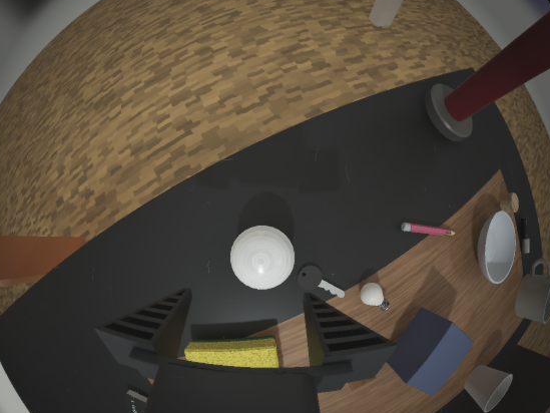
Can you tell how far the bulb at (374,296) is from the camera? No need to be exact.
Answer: about 19 cm
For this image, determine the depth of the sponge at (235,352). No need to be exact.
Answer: about 18 cm
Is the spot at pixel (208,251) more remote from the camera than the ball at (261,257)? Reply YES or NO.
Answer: YES
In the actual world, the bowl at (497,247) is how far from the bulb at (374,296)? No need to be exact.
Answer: about 26 cm
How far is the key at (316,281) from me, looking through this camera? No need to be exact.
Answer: about 21 cm
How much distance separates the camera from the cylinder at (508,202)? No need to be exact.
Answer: about 21 cm
